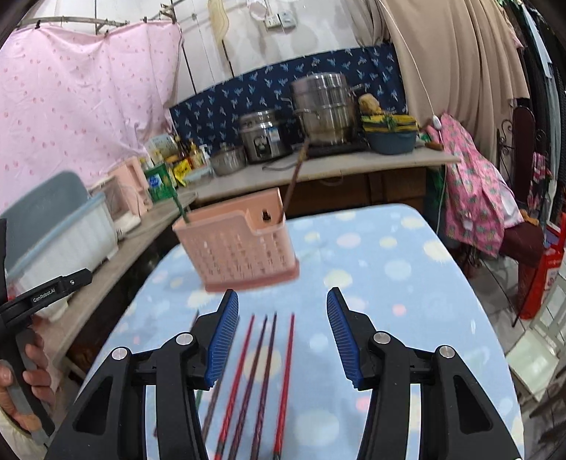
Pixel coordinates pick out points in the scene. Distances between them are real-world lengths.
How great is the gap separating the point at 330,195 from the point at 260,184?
0.938 ft

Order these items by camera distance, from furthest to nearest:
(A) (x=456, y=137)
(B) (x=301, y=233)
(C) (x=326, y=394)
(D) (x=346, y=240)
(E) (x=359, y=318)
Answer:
1. (A) (x=456, y=137)
2. (B) (x=301, y=233)
3. (D) (x=346, y=240)
4. (C) (x=326, y=394)
5. (E) (x=359, y=318)

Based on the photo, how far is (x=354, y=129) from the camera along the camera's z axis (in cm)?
91.8

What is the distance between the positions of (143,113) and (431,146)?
149.4cm

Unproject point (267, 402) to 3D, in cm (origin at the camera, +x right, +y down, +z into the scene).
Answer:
(-1.8, 19.8, 20.9)

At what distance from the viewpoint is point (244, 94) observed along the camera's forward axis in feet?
3.801

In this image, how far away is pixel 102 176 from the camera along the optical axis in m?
0.763

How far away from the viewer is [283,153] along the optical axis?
109.4 centimetres

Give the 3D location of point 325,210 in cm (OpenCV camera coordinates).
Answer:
(18.0, -8.4, 95.2)

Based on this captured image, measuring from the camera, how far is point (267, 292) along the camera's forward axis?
37.6cm

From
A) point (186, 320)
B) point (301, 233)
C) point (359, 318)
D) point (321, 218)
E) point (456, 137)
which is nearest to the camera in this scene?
point (359, 318)

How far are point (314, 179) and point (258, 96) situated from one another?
70.0 centimetres

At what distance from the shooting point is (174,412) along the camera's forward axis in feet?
0.134

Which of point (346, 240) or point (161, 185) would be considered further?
point (161, 185)

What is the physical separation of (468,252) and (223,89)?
5.500ft

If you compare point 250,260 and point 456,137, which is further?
point 456,137

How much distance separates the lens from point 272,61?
44.10 inches

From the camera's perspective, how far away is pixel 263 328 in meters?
0.311

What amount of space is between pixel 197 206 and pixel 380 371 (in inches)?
38.67

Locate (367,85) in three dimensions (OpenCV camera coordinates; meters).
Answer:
(0.461, -0.798, 1.019)

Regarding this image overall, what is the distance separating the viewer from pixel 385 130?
73.1 centimetres

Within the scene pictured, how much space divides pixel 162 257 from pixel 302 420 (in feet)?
2.602

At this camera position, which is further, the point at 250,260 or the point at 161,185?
the point at 161,185
